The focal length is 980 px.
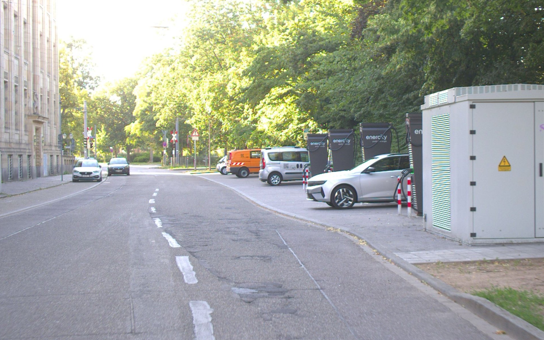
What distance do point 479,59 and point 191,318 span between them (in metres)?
23.4

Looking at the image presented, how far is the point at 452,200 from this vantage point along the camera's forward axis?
1661 centimetres

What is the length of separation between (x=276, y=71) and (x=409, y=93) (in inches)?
806

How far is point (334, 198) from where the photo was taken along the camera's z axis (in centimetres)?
2605

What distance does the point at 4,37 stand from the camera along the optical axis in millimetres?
52925

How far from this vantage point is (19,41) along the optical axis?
56.5m

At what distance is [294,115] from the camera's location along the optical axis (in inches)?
2609

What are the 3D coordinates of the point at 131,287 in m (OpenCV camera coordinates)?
(-1.59, 1.31, 11.01)

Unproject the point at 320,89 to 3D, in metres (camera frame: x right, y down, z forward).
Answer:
(2.48, -4.11, 50.13)

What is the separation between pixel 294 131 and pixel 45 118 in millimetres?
16809

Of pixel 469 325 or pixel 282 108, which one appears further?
pixel 282 108

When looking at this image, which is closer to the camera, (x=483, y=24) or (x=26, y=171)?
(x=483, y=24)

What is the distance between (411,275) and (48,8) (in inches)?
2308

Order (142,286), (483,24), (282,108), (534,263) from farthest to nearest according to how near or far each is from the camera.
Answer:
1. (282,108)
2. (483,24)
3. (534,263)
4. (142,286)

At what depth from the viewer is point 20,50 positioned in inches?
2226

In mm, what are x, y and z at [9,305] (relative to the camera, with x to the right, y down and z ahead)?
(-2657, 1365, 9896)

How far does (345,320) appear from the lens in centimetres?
886

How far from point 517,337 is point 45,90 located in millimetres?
60835

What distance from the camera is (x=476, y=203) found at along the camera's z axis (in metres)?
15.1

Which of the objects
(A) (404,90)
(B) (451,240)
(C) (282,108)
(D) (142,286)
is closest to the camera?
(D) (142,286)

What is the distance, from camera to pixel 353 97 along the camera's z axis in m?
42.8

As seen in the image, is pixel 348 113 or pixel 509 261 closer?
pixel 509 261

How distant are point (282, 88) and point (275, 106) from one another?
1292 mm
